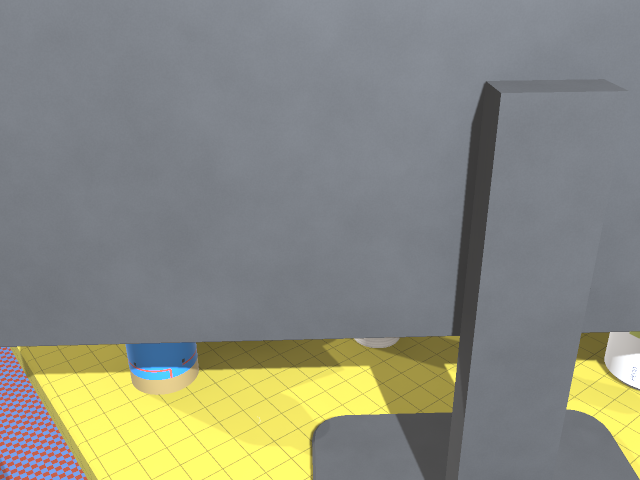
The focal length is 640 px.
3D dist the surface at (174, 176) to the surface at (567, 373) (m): 0.23
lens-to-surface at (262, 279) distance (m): 0.34
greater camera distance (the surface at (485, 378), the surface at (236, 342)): surface at (236, 342)
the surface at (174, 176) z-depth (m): 0.31
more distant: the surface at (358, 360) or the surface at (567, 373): surface at (358, 360)
